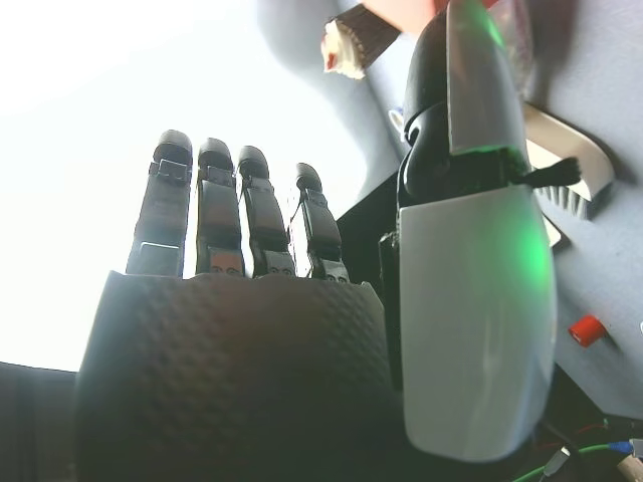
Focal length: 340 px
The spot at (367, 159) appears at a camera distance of 0.726 m.
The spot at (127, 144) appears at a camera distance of 0.493 m.
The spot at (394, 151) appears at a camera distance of 0.743 m.
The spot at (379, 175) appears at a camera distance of 0.776 m.
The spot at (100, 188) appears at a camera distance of 0.514 m.
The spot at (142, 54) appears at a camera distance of 0.432 m.
